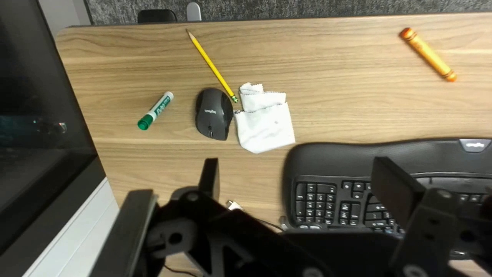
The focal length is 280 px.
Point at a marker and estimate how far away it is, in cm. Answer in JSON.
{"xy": [155, 110], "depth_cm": 45.7}
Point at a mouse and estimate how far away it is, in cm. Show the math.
Location: (210, 115)
Opposite edges: (211, 138), (217, 88)
Apparent span = sqrt((217 - 211)^2 + (138 - 88)^2) = 50 px
True span: about 9.2 cm
Distance = focal length * true span / apparent span = 280 * 9.2 / 50 = 51.5 cm
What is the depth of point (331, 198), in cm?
52.8
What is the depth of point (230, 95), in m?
0.501
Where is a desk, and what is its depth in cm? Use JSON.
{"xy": [346, 85], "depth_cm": 46.9}
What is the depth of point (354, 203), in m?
0.523
